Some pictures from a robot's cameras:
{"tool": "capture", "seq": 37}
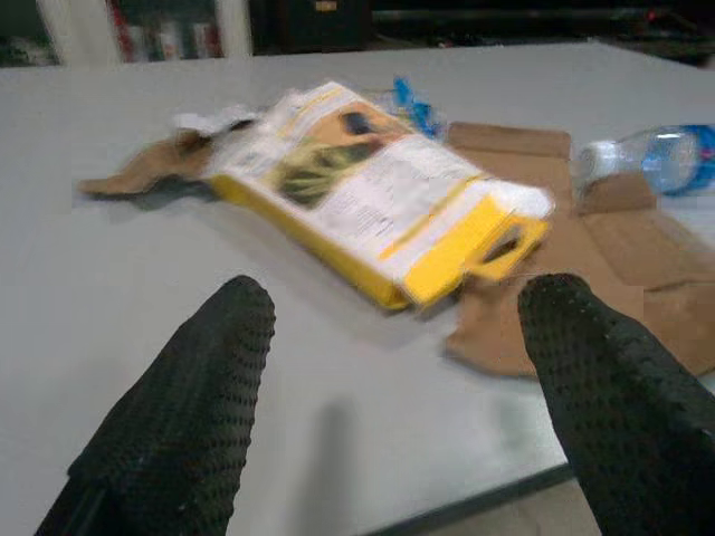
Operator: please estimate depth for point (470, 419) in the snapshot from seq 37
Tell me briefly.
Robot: Roughly 18.5 centimeters from the viewpoint.
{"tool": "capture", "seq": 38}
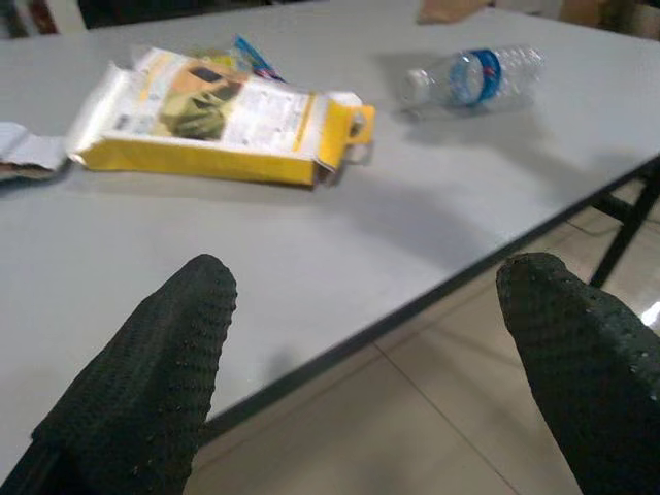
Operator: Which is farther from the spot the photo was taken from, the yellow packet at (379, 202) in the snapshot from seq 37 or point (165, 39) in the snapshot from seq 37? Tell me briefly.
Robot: I think point (165, 39) in the snapshot from seq 37.
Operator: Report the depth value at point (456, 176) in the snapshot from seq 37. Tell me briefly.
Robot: Point (456, 176) in the snapshot from seq 37 sits about 26.5 centimeters away.
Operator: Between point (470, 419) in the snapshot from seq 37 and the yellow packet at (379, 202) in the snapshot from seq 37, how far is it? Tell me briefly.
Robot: Best guess: 12.8 centimeters.
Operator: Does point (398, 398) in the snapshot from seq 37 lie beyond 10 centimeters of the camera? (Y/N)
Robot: Y
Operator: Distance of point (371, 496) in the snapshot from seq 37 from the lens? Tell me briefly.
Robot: Close to 15.9 centimeters.
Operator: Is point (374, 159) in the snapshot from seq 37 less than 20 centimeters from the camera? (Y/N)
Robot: N
